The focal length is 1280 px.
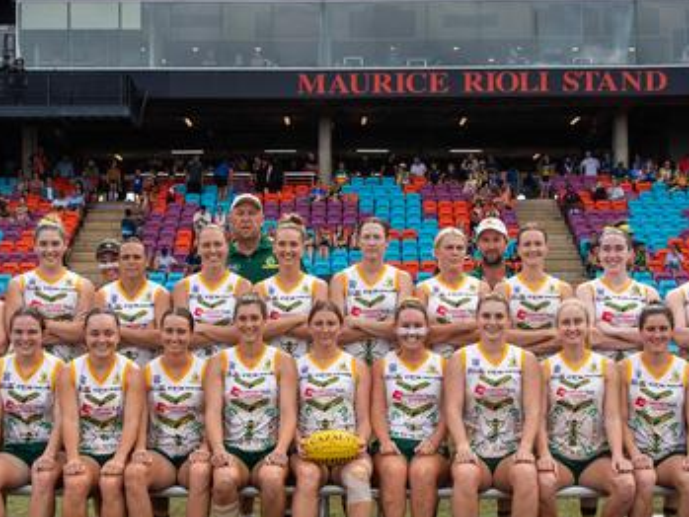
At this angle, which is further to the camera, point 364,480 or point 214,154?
point 214,154

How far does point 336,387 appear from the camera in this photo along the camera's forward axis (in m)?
7.45

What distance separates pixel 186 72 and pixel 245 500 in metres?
23.2

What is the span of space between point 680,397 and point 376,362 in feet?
5.85

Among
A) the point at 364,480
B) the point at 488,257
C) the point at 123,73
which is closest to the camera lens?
the point at 364,480

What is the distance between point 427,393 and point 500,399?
1.39 ft

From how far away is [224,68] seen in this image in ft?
100

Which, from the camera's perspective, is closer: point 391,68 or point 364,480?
point 364,480

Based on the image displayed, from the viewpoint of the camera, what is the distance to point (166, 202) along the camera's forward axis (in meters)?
28.5

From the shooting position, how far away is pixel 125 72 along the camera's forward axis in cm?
3026

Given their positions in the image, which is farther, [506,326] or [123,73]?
[123,73]

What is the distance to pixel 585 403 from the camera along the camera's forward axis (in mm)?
7467

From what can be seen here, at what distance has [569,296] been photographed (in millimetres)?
8172

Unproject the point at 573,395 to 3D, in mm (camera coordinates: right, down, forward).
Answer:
(1340, 802, 7479)

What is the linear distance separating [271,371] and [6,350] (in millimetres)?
1875

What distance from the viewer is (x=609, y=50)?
30474mm

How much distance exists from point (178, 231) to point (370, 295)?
17.9m

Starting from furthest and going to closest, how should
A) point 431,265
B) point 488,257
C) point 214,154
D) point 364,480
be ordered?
point 214,154
point 431,265
point 488,257
point 364,480

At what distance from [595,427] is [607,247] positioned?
1213mm

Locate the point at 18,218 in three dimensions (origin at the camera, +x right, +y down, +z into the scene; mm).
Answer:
(-6947, -864, 27324)

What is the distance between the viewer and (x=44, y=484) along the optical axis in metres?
7.22

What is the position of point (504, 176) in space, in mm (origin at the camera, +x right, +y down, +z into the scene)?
(3767, -1930, 30083)

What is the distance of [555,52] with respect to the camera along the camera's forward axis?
3048cm
